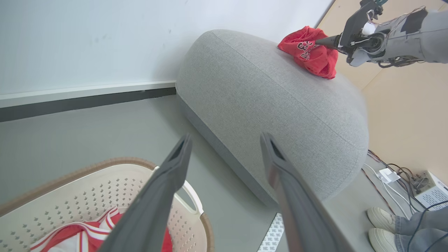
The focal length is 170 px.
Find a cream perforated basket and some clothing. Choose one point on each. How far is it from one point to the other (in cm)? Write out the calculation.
Cream perforated basket: pixel (103, 186), depth ≈ 28.2 cm
Clothing: pixel (316, 58), depth ≈ 43.6 cm
Difference across the image ≈ 53.0 cm
Depth difference = 43.6 − 28.2 = 15.4 cm
Distance = √(difference across the image² + depth difference²) = √(53.0² + 15.4²) = 55.2 cm
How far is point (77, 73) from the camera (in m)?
0.411
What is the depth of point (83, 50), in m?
0.387
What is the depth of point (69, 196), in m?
0.242
